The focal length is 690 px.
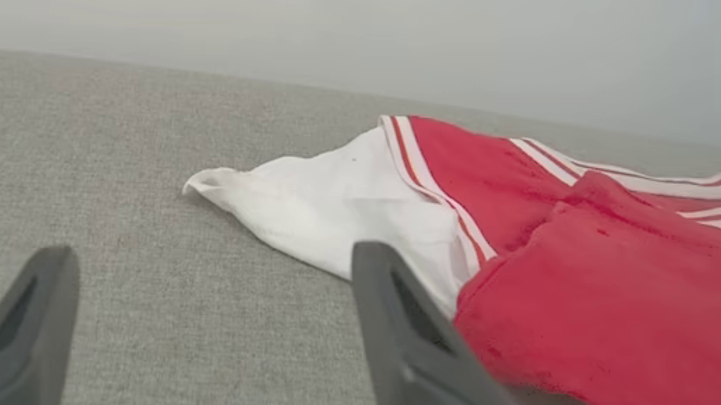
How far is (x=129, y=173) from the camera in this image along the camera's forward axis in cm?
29.7

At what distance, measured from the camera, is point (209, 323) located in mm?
247

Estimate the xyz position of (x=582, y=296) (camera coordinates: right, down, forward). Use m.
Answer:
(0.083, 0.036, 0.290)

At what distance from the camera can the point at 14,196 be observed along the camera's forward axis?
0.274 m

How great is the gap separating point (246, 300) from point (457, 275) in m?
0.085

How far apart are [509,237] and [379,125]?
85 mm

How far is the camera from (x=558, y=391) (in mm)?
262

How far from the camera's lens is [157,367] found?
0.751ft

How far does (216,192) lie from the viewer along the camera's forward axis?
29.0 cm

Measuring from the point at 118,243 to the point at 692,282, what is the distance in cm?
23.6

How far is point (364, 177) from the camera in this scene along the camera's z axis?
315mm

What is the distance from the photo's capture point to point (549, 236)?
12.26 inches

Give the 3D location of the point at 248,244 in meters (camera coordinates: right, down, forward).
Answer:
(-0.046, 0.017, 0.277)

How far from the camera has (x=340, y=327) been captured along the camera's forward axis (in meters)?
0.258

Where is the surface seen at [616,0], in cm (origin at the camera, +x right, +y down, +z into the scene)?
(20.5, -16.6, 59.9)
